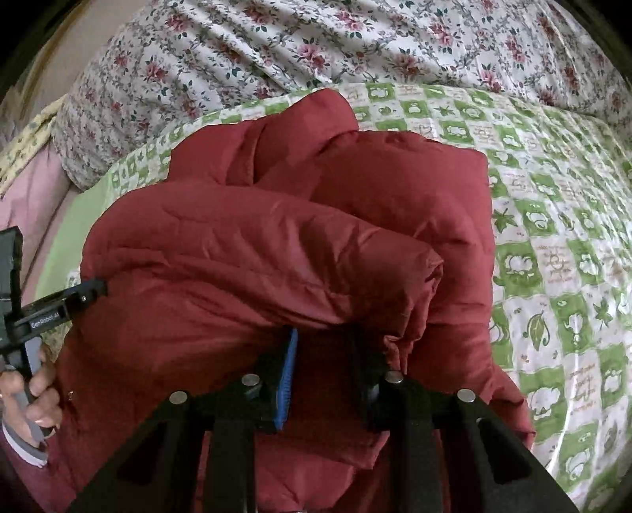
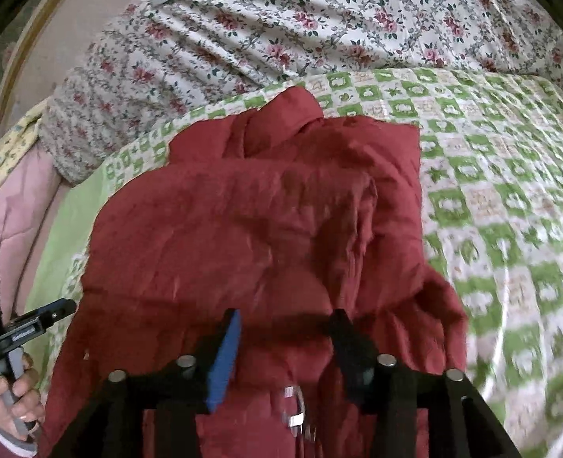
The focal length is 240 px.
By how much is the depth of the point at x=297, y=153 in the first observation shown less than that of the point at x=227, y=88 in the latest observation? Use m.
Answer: 0.203 metres
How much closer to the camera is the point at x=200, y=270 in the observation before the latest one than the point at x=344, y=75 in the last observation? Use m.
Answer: 0.244 metres
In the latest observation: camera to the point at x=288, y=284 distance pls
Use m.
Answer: 0.140 metres
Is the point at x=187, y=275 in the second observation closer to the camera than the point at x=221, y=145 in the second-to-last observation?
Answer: Yes
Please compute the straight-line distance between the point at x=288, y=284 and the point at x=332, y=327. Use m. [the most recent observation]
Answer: 0.043 metres
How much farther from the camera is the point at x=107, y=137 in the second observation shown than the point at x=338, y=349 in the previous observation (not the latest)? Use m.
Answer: 0.388 metres
